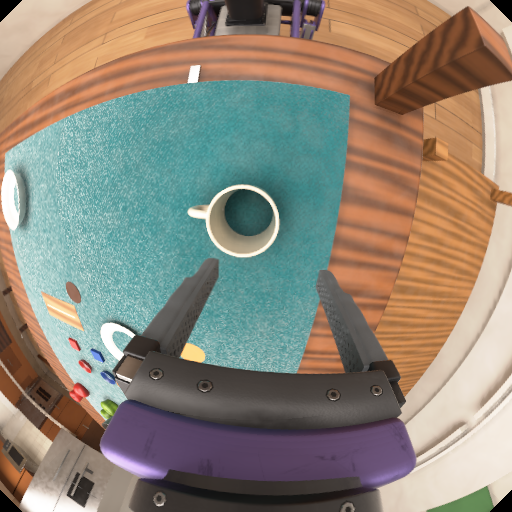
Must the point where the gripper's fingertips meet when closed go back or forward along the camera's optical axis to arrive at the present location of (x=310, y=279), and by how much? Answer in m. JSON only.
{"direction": "forward", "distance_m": 0.191}

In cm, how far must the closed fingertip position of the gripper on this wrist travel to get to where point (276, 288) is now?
20.8

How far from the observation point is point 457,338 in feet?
3.322

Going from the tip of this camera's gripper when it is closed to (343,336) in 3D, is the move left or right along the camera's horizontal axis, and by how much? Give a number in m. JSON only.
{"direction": "right", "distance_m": 0.036}

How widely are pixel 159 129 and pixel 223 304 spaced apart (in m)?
0.339

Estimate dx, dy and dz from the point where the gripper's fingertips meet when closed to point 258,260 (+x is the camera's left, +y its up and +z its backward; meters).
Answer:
(0.006, 0.007, -0.184)

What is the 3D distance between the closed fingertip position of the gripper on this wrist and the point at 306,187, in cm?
19.4

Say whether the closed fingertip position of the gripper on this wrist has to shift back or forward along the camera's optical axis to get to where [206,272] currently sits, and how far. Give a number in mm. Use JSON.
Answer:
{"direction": "back", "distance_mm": 27}

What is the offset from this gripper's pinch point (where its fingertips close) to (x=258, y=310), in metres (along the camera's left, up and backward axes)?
(0.005, -0.089, -0.221)

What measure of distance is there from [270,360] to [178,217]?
0.362 meters

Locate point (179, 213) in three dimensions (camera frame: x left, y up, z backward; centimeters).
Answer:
(12.9, 7.2, -33.1)

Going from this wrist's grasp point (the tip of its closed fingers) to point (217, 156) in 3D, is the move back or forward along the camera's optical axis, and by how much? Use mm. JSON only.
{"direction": "forward", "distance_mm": 128}

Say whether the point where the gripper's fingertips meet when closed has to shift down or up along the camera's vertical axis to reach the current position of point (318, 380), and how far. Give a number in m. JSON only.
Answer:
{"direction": "down", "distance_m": 0.024}

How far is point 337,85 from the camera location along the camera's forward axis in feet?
0.803

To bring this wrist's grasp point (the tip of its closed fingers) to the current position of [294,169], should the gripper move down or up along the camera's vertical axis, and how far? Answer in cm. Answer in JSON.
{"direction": "up", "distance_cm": 14.6}

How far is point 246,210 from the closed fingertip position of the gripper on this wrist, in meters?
0.180

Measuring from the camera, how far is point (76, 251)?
37.5 centimetres

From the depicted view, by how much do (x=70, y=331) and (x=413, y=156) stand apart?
1.063 meters

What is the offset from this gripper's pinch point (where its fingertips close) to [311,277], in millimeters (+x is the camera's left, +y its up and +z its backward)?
(-87, -24, -189)

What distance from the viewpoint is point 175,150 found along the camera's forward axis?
11.56 inches
